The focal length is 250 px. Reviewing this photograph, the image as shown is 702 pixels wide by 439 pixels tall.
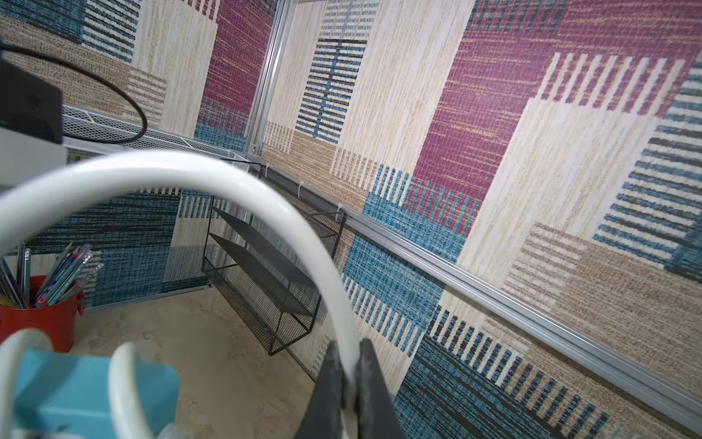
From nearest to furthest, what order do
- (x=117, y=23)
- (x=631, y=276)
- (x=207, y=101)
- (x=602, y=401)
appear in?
(x=631, y=276) → (x=602, y=401) → (x=117, y=23) → (x=207, y=101)

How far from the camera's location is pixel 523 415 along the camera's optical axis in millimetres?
395

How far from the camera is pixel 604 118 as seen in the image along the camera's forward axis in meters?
0.34

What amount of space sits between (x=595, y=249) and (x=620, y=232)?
32 mm

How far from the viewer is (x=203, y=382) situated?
1.641 feet

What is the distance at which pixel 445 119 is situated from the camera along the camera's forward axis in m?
0.45

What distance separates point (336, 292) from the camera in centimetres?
7.2

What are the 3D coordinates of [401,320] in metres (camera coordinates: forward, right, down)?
(0.510, 0.102, 0.190)

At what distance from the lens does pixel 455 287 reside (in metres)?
0.41

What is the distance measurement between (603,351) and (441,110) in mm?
397

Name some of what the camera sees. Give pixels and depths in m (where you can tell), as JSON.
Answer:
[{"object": "cord", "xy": [265, 188]}, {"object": "strip", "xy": [74, 394], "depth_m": 0.091}]

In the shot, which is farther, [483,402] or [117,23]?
[117,23]

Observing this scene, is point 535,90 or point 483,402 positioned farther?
point 483,402

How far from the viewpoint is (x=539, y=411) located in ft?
1.26

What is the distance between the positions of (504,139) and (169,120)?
0.71 metres

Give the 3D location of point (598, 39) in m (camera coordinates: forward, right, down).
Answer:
(0.336, 0.332, -0.226)

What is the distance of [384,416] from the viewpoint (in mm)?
63

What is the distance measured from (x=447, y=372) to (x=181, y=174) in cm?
52.9
